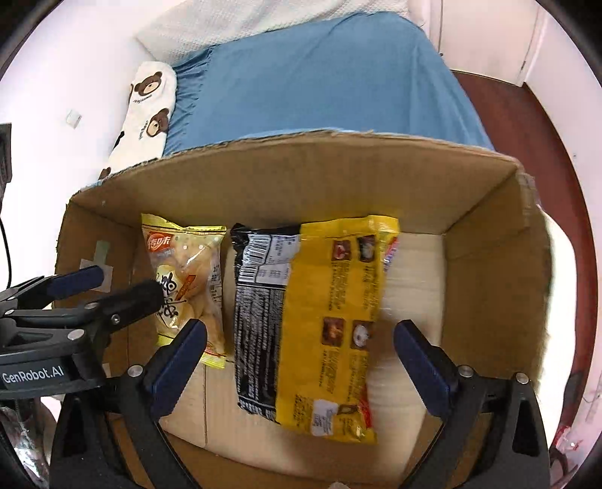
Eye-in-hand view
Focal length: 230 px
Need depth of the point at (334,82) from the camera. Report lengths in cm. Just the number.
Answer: 57.0
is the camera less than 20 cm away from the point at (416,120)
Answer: No
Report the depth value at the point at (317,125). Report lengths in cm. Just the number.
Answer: 55.2
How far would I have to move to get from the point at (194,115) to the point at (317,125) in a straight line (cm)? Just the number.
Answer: 49.2
